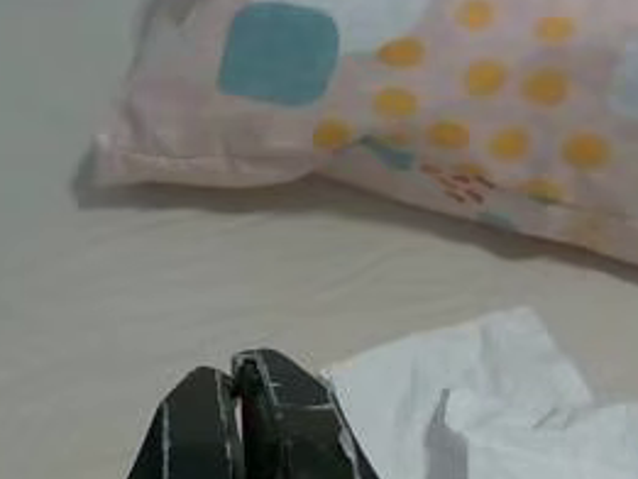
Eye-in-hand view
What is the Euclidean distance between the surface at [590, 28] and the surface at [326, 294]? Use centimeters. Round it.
15 cm
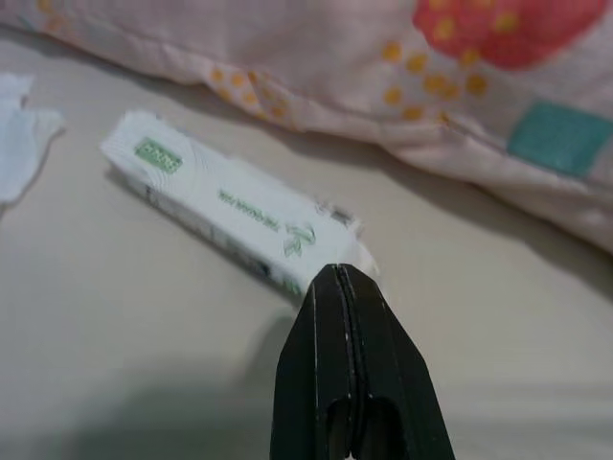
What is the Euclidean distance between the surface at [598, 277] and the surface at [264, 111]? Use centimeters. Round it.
20 cm
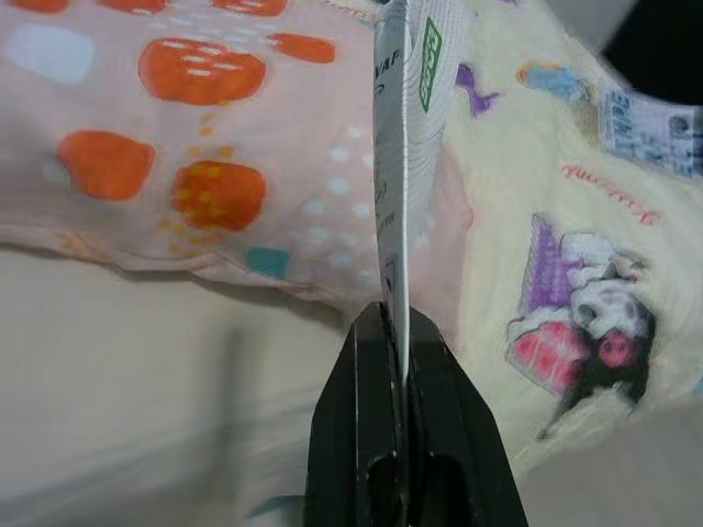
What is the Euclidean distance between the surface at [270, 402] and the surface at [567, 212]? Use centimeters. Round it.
41 cm
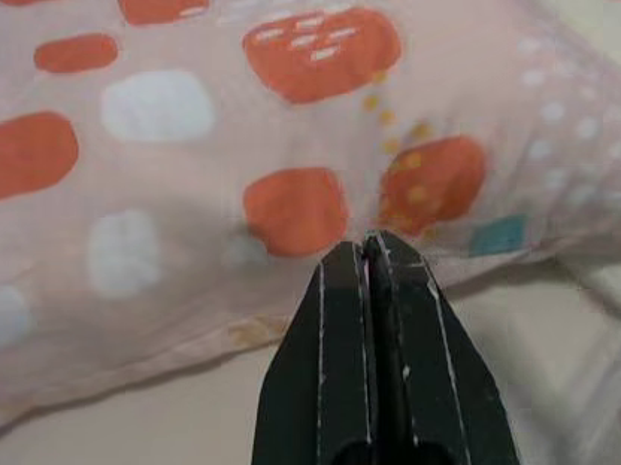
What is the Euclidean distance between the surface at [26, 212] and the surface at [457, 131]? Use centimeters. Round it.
24 cm
